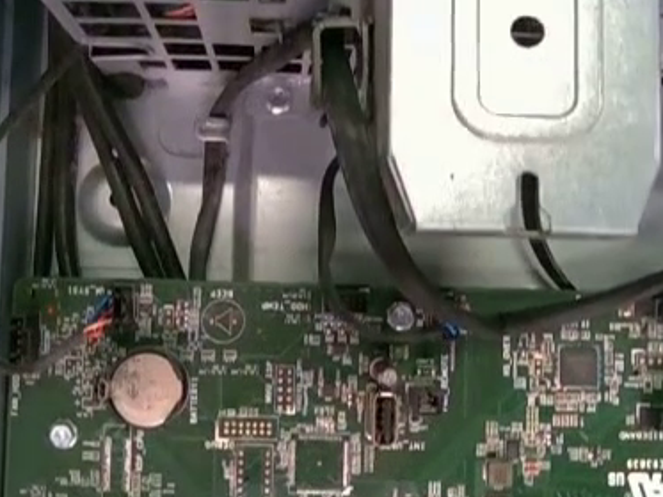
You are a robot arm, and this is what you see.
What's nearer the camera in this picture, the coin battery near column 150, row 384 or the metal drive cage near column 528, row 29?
That's the metal drive cage.
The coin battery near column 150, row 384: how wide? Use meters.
I'd put it at 0.021 m.
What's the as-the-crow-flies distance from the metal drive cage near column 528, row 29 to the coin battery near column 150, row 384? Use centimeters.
That's roughly 13.0 cm.
